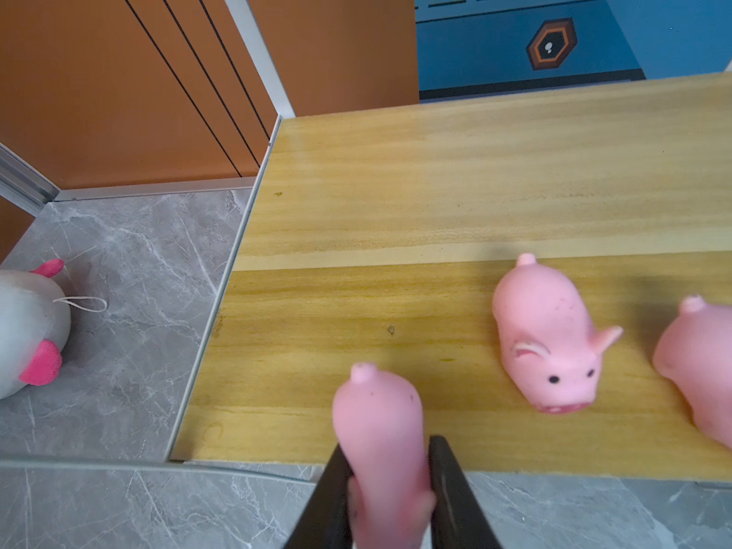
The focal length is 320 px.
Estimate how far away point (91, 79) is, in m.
0.369
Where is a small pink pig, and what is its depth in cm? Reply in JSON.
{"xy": [554, 346], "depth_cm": 9.6}
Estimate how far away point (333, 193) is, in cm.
17.8
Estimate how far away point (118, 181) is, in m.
0.501
